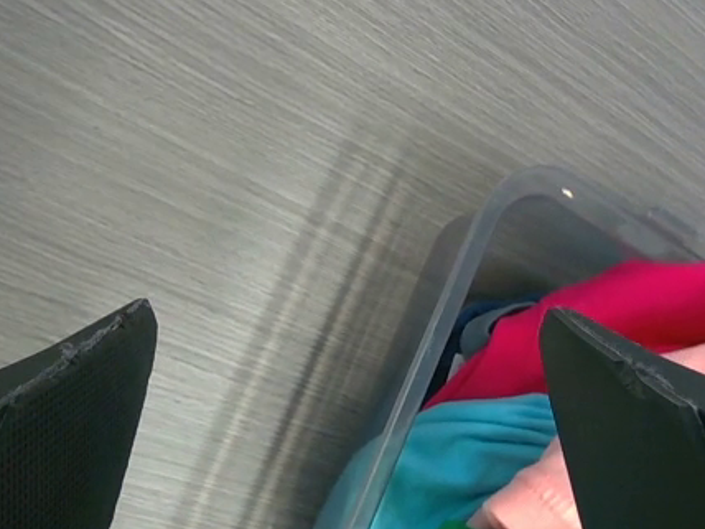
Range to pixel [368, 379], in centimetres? approx. 38.1cm
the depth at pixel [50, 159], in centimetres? approx. 30.7cm
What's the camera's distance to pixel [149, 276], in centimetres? approx. 32.9cm
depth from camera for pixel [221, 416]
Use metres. approx. 0.349m
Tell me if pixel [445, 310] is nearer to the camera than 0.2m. no
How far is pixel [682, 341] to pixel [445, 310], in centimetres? approx. 13.3cm
